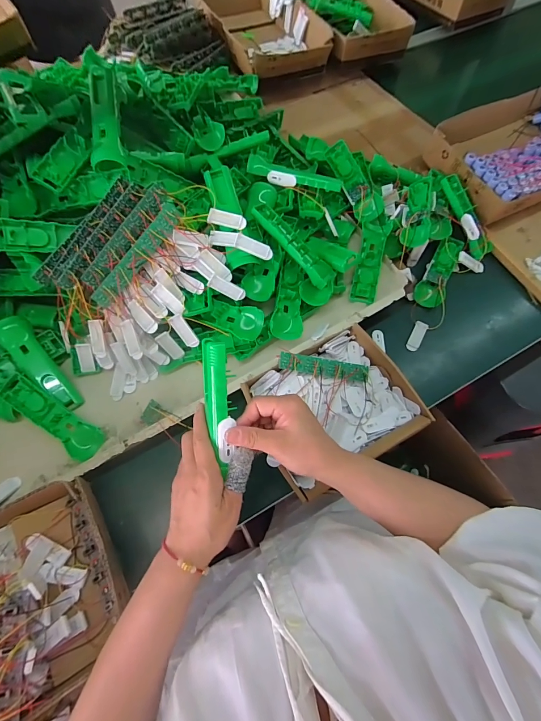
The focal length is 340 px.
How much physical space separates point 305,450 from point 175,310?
28.3 centimetres

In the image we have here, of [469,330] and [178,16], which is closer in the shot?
[469,330]

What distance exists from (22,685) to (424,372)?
614mm

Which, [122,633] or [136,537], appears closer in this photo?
[122,633]

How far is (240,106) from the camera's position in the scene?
67.0 centimetres

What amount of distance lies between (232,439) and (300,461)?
0.227ft

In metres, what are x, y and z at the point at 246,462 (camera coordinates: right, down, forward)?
(-0.023, 0.101, 0.332)

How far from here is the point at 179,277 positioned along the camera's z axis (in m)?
0.490

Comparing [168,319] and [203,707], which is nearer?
[203,707]

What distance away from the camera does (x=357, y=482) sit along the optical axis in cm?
32.2

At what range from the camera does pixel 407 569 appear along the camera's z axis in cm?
26.9

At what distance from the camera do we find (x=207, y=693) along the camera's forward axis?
0.753 feet

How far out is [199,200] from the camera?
52.1 cm

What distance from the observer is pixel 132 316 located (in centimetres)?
48.0

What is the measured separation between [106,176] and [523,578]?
0.643 m

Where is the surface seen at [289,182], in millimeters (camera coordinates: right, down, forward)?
(31, -292, 553)

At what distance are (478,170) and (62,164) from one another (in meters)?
0.662

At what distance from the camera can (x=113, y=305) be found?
1.572ft

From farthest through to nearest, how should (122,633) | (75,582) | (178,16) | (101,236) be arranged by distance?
1. (178,16)
2. (101,236)
3. (75,582)
4. (122,633)

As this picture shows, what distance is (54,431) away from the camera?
465mm

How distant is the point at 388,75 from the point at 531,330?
750mm

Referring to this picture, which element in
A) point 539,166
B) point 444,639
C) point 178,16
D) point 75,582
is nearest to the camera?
point 444,639

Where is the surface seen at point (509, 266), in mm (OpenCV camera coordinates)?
(428, -168, 605)
